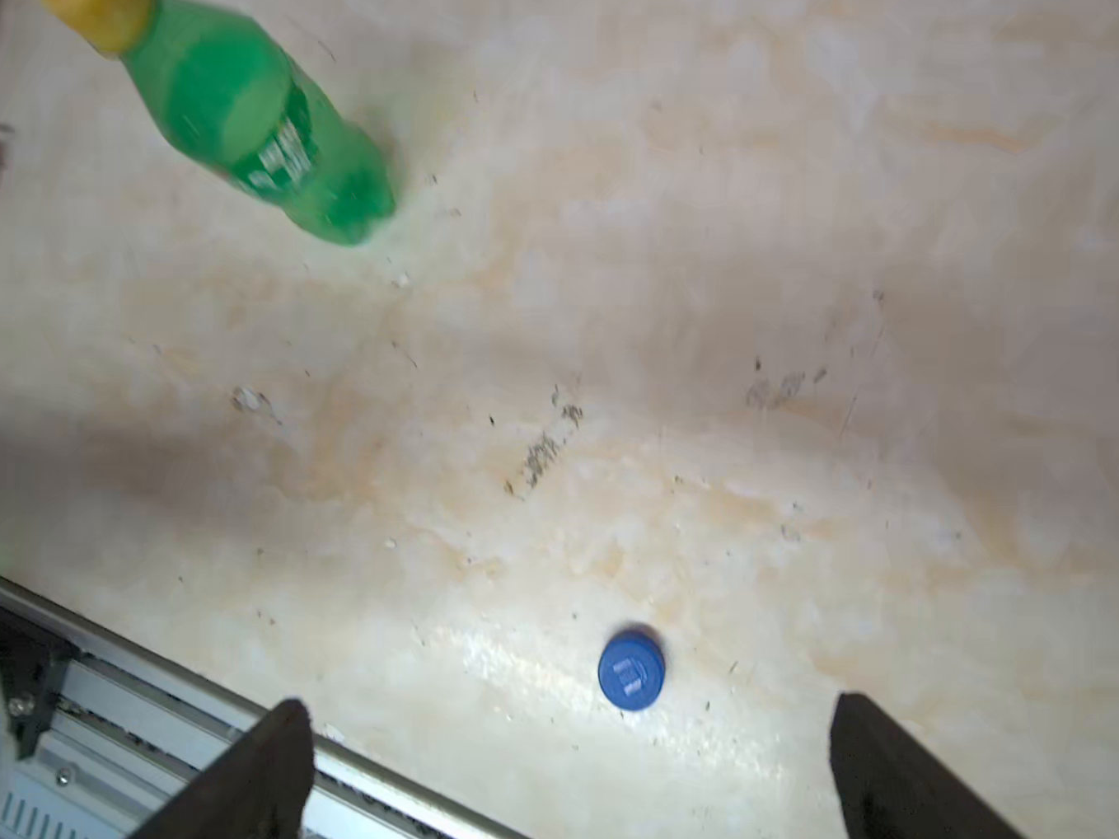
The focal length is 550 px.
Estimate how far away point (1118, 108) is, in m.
0.255
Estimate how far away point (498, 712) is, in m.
0.289
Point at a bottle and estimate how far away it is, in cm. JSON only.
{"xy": [241, 112], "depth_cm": 23.4}
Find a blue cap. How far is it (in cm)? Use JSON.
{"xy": [631, 672], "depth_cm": 26.2}
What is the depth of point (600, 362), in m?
0.295
